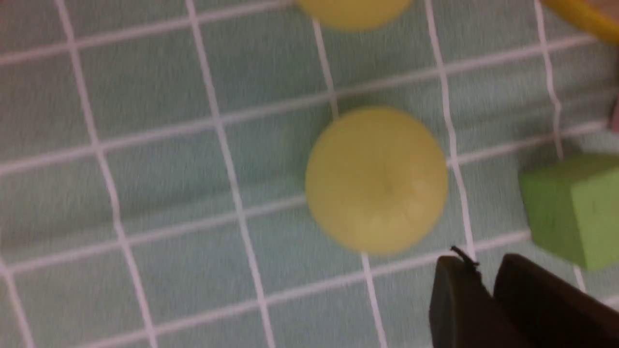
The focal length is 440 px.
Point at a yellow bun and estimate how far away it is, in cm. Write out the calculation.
Position in the image: (377, 169)
Opposite edges: (376, 107), (376, 253)
Span in pixels = 253 - 107 = 146 px
True span ≈ 5.4 cm
Depth = focal length × true span / span in pixels = 440 × 5.4 / 146 = 16.3 cm
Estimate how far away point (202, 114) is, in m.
0.179
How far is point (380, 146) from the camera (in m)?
0.154
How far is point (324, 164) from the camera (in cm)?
15.8
